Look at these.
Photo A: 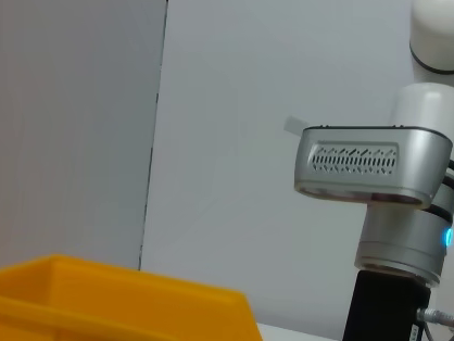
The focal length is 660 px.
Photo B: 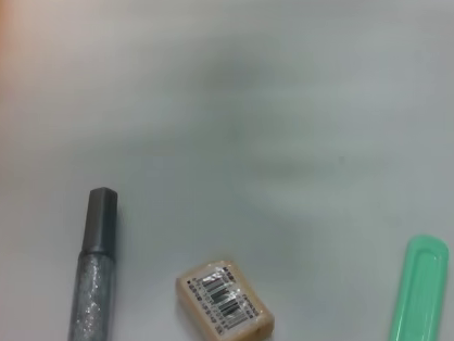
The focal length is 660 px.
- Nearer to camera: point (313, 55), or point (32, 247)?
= point (32, 247)
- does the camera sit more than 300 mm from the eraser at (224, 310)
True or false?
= False
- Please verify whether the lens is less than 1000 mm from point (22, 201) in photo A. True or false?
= True
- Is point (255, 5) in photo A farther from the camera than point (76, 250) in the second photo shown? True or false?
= True
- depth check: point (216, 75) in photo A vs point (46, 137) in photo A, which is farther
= point (216, 75) in photo A
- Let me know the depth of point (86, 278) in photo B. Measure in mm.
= 237
